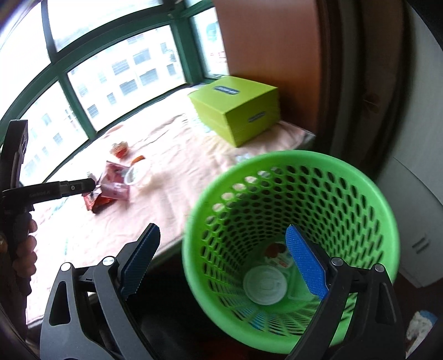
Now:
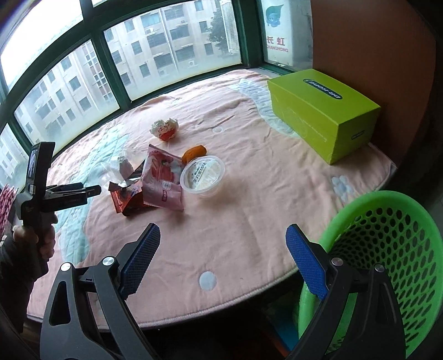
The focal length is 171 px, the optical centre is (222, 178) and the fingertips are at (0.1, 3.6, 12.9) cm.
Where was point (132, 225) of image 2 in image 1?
[98, 218]
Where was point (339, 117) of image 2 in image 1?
[227, 107]
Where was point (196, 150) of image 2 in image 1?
[138, 159]
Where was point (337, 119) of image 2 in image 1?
[223, 109]
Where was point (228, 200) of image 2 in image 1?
[156, 187]
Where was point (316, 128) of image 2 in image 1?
[218, 122]
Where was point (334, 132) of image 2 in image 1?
[224, 120]
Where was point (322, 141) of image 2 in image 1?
[225, 130]
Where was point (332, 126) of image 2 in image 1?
[222, 116]
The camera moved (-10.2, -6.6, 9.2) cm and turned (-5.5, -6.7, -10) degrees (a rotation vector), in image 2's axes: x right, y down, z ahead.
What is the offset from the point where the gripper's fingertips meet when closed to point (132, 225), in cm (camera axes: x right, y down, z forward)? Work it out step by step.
Same point in image 1: (98, 218)
Lens distortion: significant, but it mostly cancels in the depth
With the camera's turn undone = (98, 218) rotated by (5.5, 6.7, 10) degrees = (124, 180)
Shift in y = 180 - 225 = -45 px
Pixels from centre = 180 - 178 = 2 px
Depth = (focal length * move down - pixels from centre * move ahead) / shift = (171 * (-6.6) - 2 * 9.2) / (-45) = (-1128.6 - 18.4) / (-45) = -1147 / (-45) = 25.5 cm
Right of the camera ~ -15.5 cm
Down from the camera ~ 8.0 cm
Offset = (right, down, depth) - fingertips = (-15.5, 8.0, 25.5) - (0.1, 3.6, 12.9) = (-15.6, 4.4, 12.6) cm
Would the fingertips close on that exact spot? no
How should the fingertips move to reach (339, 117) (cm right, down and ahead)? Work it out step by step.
Same point in image 1: (227, 107)
Lens distortion: too large to triangulate
Estimated depth ~ 19.6 cm
Right of the camera ~ 17.1 cm
Down from the camera ~ -9.0 cm
Offset = (right, down, depth) - fingertips = (17.1, -9.0, 19.6) - (0.1, 3.6, 12.9) = (17.0, -12.6, 6.7) cm
Would the fingertips close on that exact spot? no
